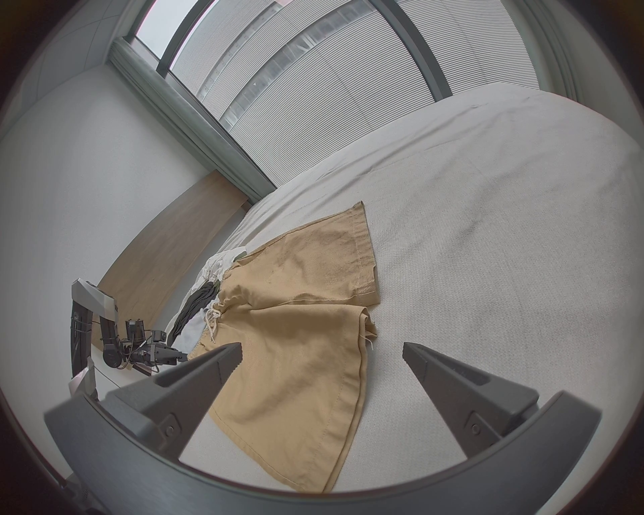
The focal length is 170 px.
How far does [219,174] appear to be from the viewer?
1.26 m

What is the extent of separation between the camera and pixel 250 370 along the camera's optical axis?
0.23 metres

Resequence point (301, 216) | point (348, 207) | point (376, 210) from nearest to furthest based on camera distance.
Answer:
point (376, 210), point (348, 207), point (301, 216)

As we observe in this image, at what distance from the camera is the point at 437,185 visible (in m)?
0.23

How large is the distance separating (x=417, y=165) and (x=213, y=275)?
2.490 ft

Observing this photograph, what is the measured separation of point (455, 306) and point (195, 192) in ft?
4.97

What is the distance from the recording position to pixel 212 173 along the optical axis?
1.21m

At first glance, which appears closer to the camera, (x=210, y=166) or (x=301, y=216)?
(x=301, y=216)

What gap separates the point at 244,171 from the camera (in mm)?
1220

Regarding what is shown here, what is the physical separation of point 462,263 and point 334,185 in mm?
438

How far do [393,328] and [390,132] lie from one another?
2.489 ft

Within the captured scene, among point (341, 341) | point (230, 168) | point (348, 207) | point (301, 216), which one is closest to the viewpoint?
point (341, 341)

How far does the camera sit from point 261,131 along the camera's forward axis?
1082mm

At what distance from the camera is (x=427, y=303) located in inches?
5.63

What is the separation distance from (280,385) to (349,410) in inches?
3.87

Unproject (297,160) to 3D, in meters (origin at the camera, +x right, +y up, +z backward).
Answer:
(-0.175, 0.735, -1.202)

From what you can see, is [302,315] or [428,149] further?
[428,149]

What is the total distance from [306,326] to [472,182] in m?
0.30

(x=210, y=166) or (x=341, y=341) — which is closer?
(x=341, y=341)

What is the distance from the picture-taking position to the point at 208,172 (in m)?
1.25

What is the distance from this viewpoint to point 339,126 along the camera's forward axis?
0.96m

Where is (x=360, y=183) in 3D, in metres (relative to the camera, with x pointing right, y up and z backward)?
(0.098, 0.186, -0.405)

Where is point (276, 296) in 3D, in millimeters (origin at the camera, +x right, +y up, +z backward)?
(-61, -51, -230)
